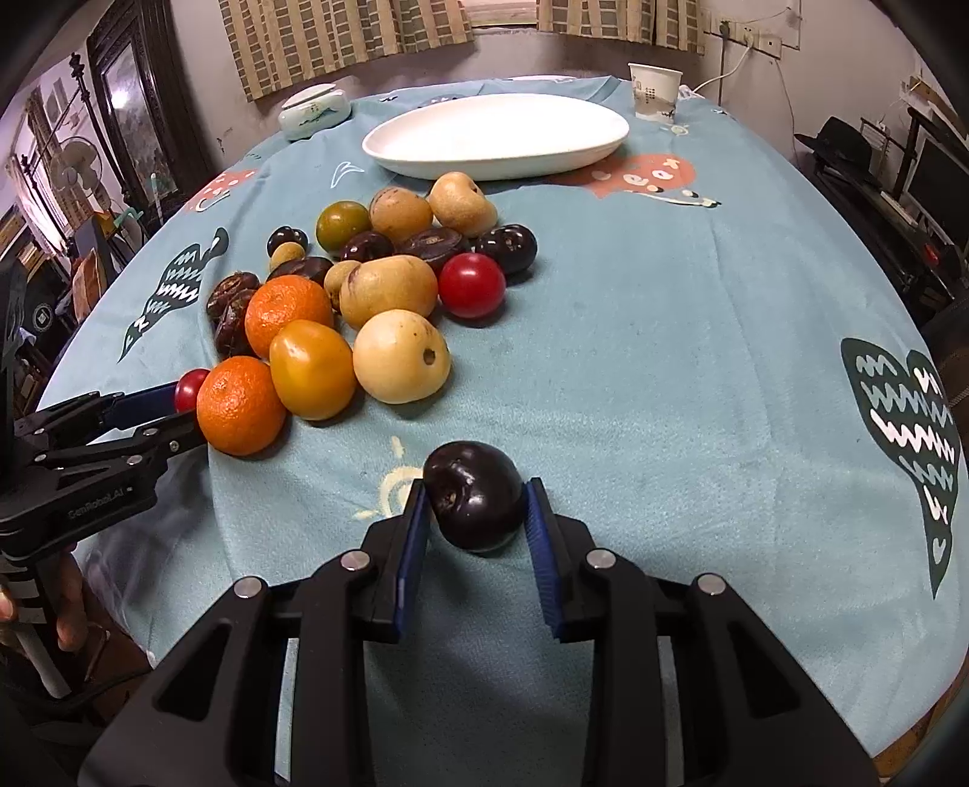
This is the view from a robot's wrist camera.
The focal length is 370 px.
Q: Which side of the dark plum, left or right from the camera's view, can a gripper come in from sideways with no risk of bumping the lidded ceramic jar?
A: Right
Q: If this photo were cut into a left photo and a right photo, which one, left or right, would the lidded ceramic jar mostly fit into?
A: Left
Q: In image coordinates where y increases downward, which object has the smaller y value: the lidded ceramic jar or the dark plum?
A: The lidded ceramic jar
